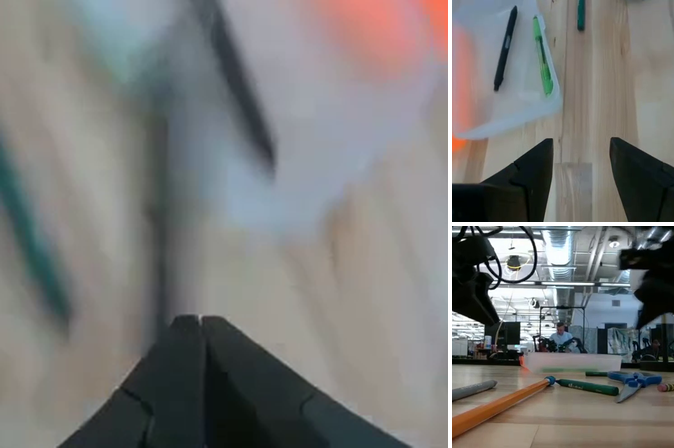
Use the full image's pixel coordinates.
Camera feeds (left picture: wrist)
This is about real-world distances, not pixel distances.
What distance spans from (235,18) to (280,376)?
0.21 meters

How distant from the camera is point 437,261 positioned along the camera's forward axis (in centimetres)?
30.5

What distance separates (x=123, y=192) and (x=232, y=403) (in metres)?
0.14

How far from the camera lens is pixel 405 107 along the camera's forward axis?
31.6 cm

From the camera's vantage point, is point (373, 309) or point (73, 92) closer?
point (73, 92)

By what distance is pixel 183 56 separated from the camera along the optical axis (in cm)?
23.7

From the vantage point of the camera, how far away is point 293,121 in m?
0.26

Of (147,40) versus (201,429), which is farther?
(147,40)

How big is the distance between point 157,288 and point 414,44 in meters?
0.19

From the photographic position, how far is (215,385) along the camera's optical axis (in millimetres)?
83

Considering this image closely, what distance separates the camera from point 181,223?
22.1 cm

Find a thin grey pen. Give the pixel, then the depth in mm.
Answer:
(168, 217), 218 mm

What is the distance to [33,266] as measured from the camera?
18.3 centimetres

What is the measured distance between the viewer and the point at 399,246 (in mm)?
292

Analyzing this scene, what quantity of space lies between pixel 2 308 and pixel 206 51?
5.26 inches

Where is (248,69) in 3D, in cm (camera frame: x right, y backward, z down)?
(0.9, -25.5, -6.5)

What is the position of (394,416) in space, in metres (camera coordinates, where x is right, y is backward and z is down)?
(0.073, -0.264, 0.083)

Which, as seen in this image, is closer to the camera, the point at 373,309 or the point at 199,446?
the point at 199,446
